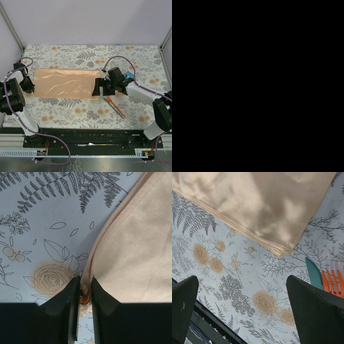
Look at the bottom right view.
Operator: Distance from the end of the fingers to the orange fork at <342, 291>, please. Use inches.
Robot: Distance is 4.6 inches.
